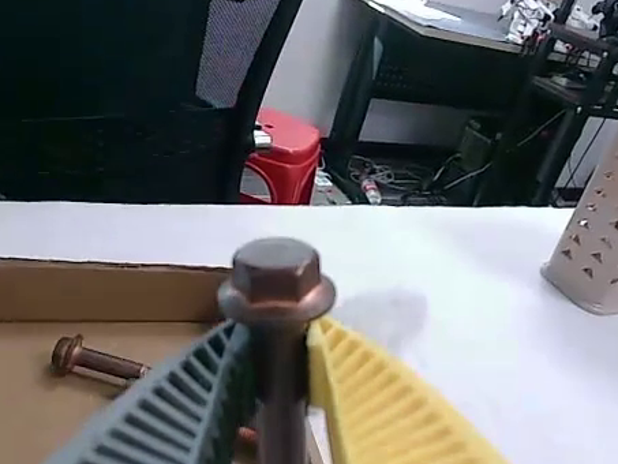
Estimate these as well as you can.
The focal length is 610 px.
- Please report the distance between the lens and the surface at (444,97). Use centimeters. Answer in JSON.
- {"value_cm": 222.3}
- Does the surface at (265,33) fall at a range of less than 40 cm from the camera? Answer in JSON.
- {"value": false}
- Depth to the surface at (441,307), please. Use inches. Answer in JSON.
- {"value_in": 18.4}
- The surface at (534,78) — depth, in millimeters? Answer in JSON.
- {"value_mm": 1827}
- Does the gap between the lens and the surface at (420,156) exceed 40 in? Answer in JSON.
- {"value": true}
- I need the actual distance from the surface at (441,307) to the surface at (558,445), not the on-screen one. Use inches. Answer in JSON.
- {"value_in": 5.0}
